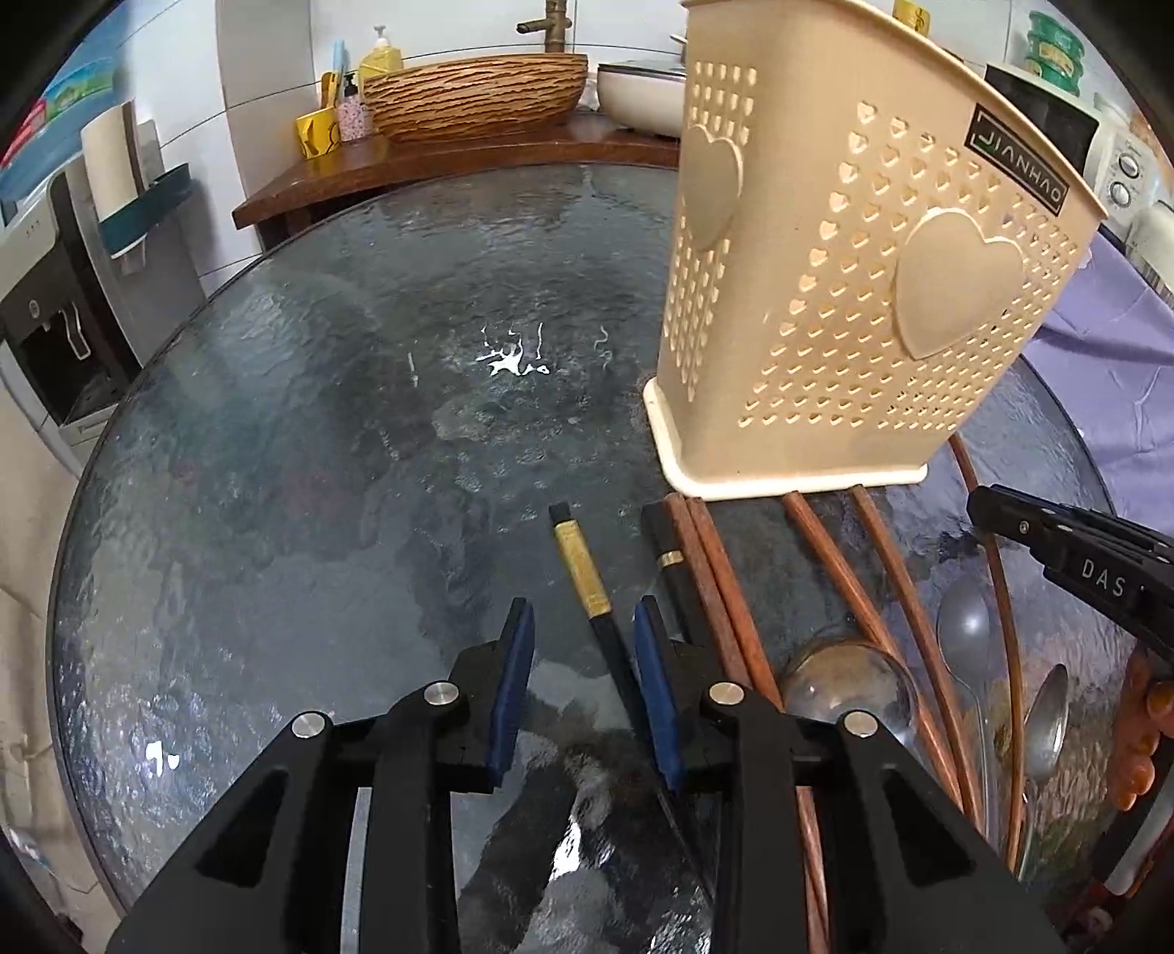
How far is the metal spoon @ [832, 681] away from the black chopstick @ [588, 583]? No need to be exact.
84 millimeters

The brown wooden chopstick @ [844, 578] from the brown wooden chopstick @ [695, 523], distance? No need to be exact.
58 millimeters

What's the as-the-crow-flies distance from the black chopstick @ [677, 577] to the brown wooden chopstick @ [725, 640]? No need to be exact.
26 millimeters

